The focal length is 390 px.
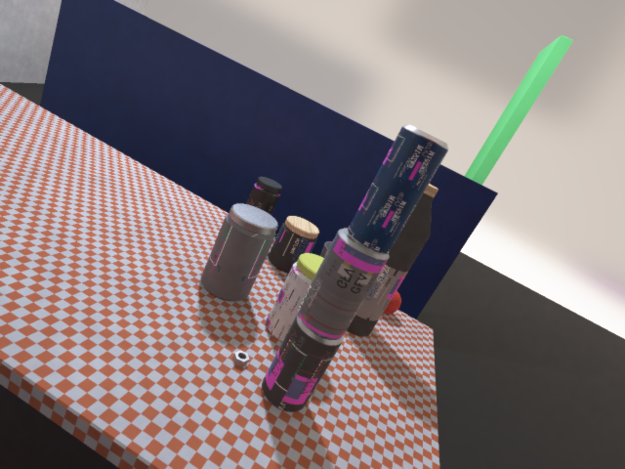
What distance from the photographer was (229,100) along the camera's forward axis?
4.013 feet

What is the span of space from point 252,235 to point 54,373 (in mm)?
306

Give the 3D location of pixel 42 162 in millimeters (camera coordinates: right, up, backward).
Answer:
(-562, 149, -807)

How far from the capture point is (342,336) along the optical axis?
19.02 inches

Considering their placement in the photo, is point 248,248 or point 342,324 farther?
point 248,248

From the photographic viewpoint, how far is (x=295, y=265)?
61.3cm

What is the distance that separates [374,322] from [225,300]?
290 mm

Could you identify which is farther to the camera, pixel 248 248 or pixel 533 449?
pixel 533 449

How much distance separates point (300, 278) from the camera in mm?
588

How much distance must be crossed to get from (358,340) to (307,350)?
0.294 metres

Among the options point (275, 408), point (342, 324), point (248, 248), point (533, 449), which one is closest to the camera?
point (342, 324)

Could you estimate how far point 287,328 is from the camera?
2.001 feet

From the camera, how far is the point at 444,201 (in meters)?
1.116

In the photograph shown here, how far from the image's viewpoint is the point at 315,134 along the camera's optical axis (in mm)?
1173

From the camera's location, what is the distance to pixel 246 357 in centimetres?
54.2

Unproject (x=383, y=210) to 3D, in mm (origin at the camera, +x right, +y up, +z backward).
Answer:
(73, 25, -401)

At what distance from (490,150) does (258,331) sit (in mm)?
1544

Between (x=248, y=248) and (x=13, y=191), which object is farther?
(x=13, y=191)

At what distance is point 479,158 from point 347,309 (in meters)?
1.716

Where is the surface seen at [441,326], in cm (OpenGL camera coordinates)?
(85.8, -61.2, -256.8)

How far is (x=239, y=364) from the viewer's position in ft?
1.752

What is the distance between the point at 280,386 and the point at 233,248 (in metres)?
0.230

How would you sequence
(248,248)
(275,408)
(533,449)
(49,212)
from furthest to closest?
(533,449), (49,212), (248,248), (275,408)
